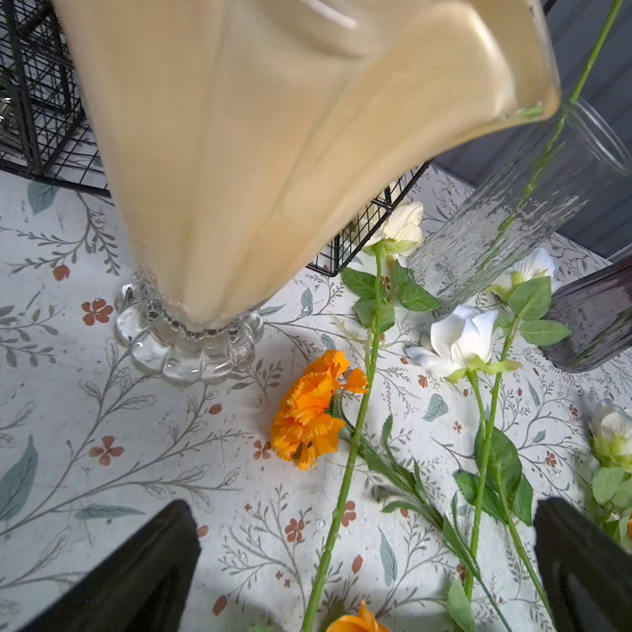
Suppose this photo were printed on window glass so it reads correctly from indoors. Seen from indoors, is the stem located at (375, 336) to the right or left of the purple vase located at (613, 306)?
left

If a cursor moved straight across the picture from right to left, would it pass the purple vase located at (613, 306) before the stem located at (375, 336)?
yes

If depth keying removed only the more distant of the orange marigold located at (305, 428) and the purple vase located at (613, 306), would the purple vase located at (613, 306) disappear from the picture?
yes

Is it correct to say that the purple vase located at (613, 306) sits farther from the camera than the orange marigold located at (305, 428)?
yes

